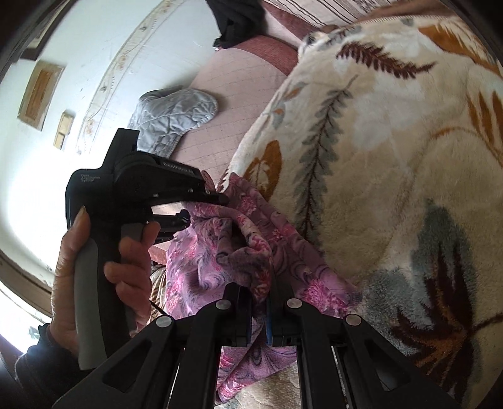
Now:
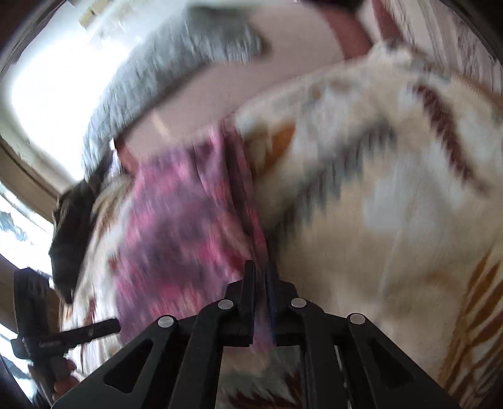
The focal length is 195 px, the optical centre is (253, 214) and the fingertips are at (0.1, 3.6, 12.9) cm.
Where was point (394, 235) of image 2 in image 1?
[387, 138]
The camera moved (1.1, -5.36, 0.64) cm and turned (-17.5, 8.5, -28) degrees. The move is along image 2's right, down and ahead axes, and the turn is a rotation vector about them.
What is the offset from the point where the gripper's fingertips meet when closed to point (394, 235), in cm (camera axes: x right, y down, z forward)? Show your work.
Match in image 1: (387, 138)
Lens distortion: large, but it has little effect on this depth
Without the rotation = (387, 138) rotated by (17.5, -8.5, 28) degrees = (395, 145)
Parallax in y = 145 − 235 = -90 px
Pixels from centre = 145 − 214 = -69 px
Depth = (focal length × move down − pixels from centre × move ahead) ÷ parallax = (195 × (-5.36) − (-69) × 0.64) ÷ (-90) = (-1045.2 − (-44.16)) ÷ (-90) = -1001.04 ÷ (-90) = 11.1 cm
Right of the camera ≈ 10.0 cm
Down from the camera ≈ 1.5 cm
Offset = (right, down, depth) − fingertips = (10.0, 1.5, 11.1) − (0.1, 3.6, 12.9) = (9.9, -2.1, -1.8) cm
Between the fingers? no
